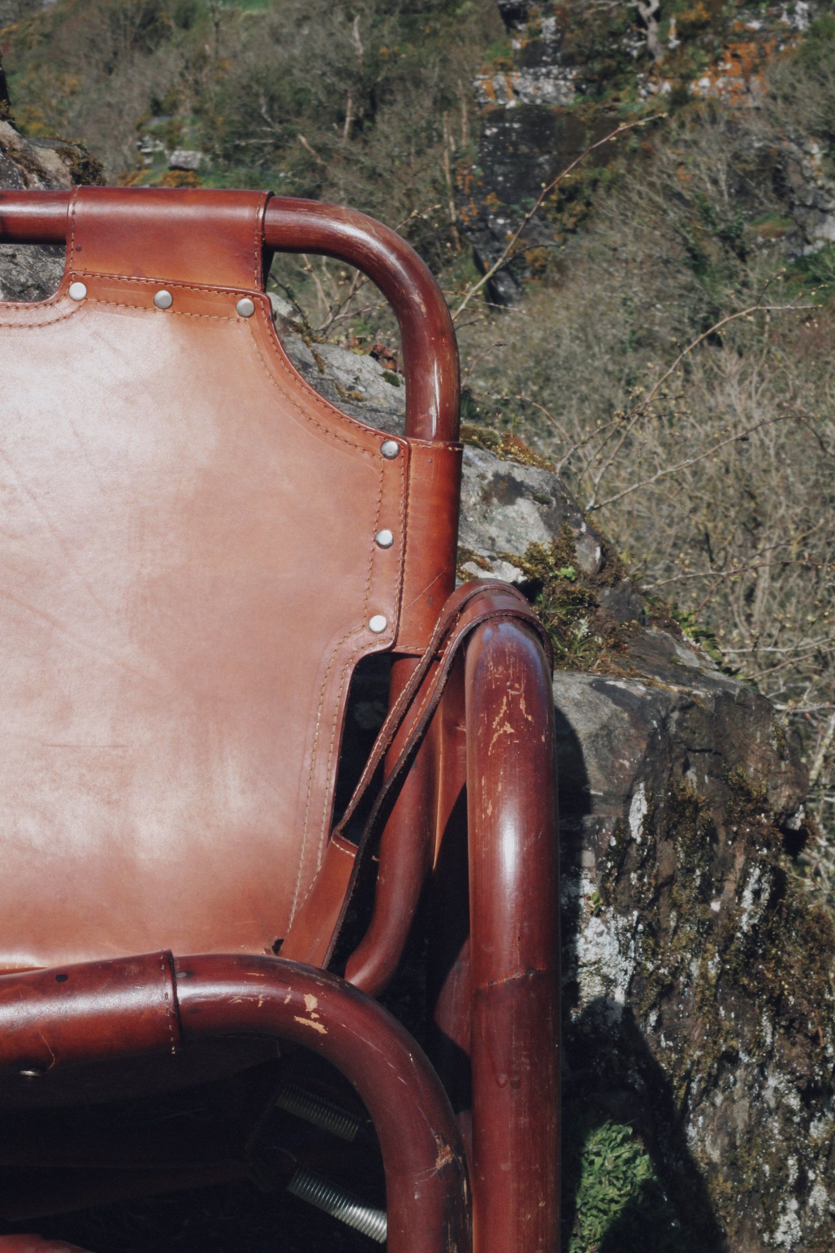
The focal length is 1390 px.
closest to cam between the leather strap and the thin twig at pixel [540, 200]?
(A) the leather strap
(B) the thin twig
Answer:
(A) the leather strap
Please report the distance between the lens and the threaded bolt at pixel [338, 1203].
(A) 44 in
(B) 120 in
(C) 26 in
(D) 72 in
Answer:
(C) 26 in
